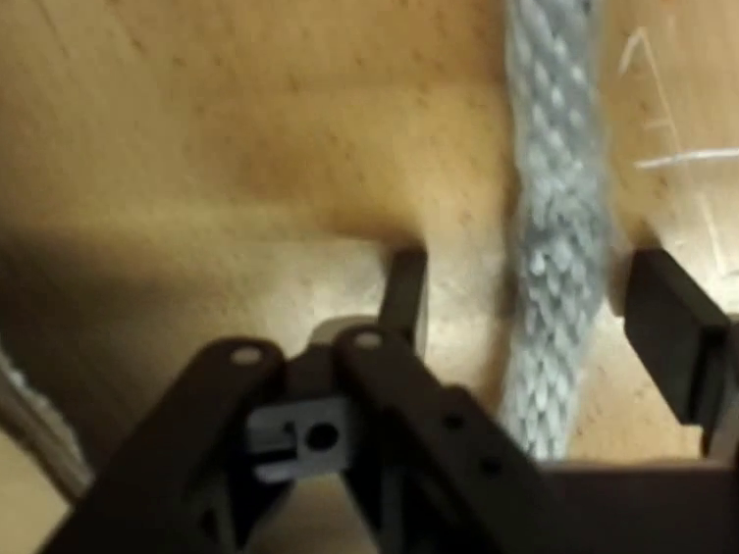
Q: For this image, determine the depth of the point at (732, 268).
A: 16.3 cm.
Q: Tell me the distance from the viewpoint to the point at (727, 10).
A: 13.6 cm.
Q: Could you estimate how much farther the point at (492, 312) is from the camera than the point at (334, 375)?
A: 4.9 cm.
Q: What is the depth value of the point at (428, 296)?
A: 16.2 cm.
